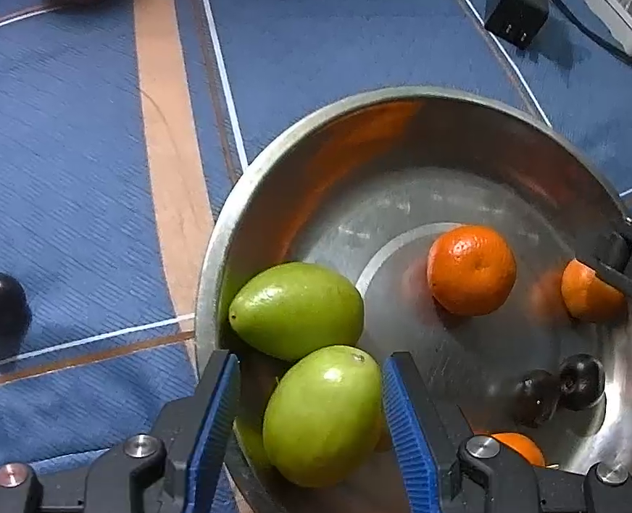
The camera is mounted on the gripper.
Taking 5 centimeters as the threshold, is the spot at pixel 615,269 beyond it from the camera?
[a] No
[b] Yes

[b] Yes

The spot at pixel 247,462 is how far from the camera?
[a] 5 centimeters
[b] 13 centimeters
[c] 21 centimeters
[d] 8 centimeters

[b] 13 centimeters

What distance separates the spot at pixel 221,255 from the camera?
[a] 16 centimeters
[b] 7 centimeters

[a] 16 centimeters

